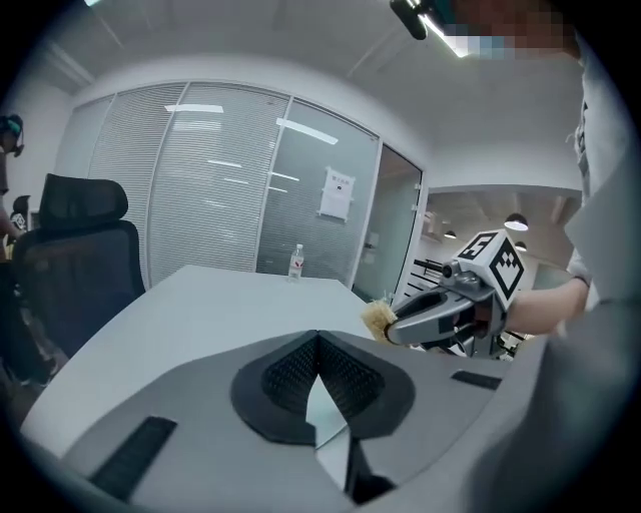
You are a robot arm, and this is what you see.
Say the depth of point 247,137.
It's roughly 95.4 centimetres from the lens.

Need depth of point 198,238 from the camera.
Point 198,238 sits about 100.1 centimetres away.

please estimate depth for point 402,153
Approximately 152.2 centimetres.

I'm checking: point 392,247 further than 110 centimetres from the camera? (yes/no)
yes

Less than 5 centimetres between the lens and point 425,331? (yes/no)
no

